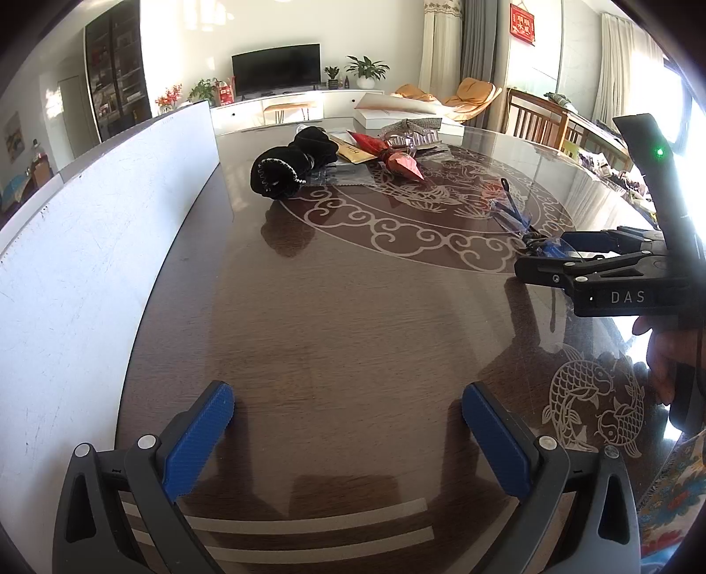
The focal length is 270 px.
**Which is farther from the spot the photo was taken from, point (x=434, y=234) or point (x=478, y=288)?**
Point (x=434, y=234).

**Work out how far point (x=340, y=342) is from point (x=437, y=124).**
11.2 inches.

**Check which of point (x=437, y=124) and point (x=340, y=342) is farther from the camera.**
Point (x=437, y=124).

**Along the viewing direction, how far away is point (x=286, y=292)?**
6.2 inches.

**Guess how far point (x=553, y=424) is from the lens.**
3.9 inches.

**Please report the distance between the lens and point (x=216, y=346).**
5.3 inches.

